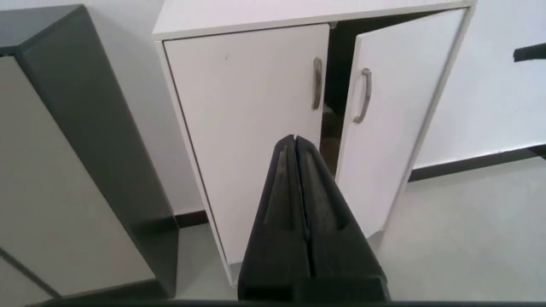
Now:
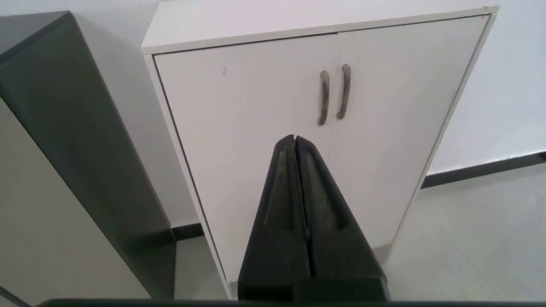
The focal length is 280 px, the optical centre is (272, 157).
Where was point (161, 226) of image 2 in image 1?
[165, 213]
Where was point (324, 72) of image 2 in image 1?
[317, 59]
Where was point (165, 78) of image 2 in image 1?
[173, 63]
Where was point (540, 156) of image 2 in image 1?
[531, 150]
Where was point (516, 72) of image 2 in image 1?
[504, 68]
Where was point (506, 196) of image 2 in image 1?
[497, 188]
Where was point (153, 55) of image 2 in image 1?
[163, 41]
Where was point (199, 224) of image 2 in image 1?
[203, 213]
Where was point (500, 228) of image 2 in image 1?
[490, 219]
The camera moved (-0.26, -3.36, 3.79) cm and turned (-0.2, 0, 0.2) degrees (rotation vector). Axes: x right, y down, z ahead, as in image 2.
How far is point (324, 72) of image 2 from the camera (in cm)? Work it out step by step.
Match in image 1: (317, 59)
Lens distortion: small
Without the rotation = (317, 59) rotated by (0.2, 0, -0.2) degrees = (317, 58)
Parallax in y = 58 − 72 = -14 px
Pixels from centre = 58 − 157 = -99 px
Depth = (focal length × move down − pixels from centre × move ahead) ÷ parallax = (280 × (-3.36) − (-99) × 3.79) ÷ (-14) = (-940.8 − (-375.21)) ÷ (-14) = -565.59 ÷ (-14) = 40.4 cm
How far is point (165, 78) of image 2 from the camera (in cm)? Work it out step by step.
Match in image 1: (173, 63)
Lens distortion: small
Without the rotation = (173, 63) rotated by (0.2, 0, -0.2) degrees = (173, 62)
Parallax in y = 62 − 78 = -16 px
Pixels from centre = 62 − 157 = -95 px
Depth = (focal length × move down − pixels from centre × move ahead) ÷ parallax = (280 × (-3.36) − (-95) × 3.79) ÷ (-16) = (-940.8 − (-360.05)) ÷ (-16) = -580.75 ÷ (-16) = 36.3 cm
